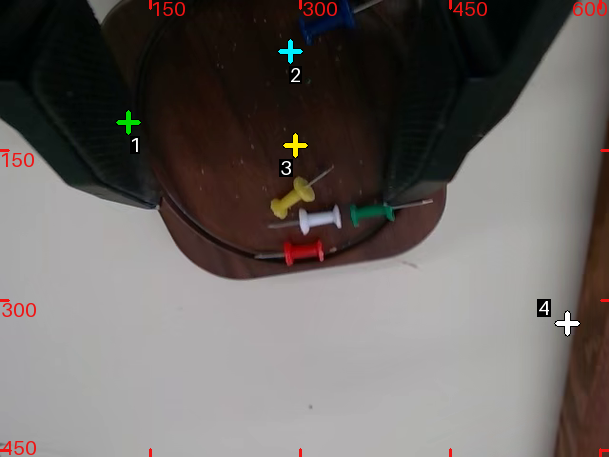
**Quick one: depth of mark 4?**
13.5 centimetres.

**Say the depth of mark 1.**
8.9 centimetres.

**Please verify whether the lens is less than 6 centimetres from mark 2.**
No.

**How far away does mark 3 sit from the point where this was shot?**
10.9 centimetres.

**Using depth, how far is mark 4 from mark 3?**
11.8 centimetres.

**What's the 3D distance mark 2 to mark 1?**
4.4 centimetres.

